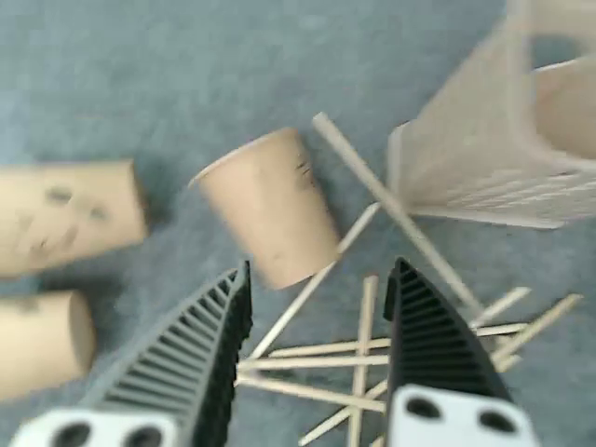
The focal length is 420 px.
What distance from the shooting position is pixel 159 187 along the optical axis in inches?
12.30

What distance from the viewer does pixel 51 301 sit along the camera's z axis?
0.830 feet

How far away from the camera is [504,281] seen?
0.309 m

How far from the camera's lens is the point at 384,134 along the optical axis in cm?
34.1

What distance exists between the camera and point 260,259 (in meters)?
0.271

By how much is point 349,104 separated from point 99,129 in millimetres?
194

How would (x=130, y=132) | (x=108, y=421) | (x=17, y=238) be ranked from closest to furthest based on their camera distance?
(x=108, y=421) → (x=17, y=238) → (x=130, y=132)

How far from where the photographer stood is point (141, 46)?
0.337m

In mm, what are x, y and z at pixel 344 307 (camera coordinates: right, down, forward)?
(34, 60, 310)

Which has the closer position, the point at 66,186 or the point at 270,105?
the point at 66,186

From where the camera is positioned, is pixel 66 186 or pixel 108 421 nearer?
pixel 108 421

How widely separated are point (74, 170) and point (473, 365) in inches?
9.85

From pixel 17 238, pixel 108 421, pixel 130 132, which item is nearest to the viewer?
pixel 108 421

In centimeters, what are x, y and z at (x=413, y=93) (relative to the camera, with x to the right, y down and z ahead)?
(9.5, -11.0, 34.9)

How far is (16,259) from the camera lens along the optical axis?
25.1cm

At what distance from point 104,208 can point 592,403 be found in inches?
14.05

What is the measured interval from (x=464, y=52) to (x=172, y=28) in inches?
9.53

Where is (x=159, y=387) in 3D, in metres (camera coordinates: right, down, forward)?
(-0.028, 0.033, 0.086)

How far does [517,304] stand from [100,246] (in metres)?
0.291

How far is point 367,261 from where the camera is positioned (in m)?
0.314

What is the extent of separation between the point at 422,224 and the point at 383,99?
0.110 meters

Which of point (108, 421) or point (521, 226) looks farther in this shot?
point (521, 226)

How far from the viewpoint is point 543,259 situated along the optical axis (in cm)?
31.3
